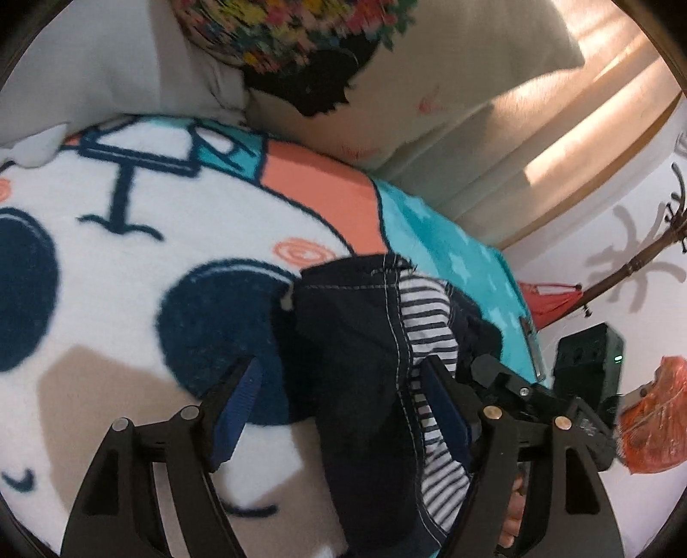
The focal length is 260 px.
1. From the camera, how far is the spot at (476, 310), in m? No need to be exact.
0.16 metres
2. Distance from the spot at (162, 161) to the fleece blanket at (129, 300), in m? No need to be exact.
0.10 metres
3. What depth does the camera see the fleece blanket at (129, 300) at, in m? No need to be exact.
0.09 metres
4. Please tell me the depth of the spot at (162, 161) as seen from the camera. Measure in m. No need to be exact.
0.13 metres
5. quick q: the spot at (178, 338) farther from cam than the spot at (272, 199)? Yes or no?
No
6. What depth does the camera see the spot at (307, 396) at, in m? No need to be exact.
0.13 metres
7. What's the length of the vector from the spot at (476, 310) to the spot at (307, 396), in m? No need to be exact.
0.12 metres
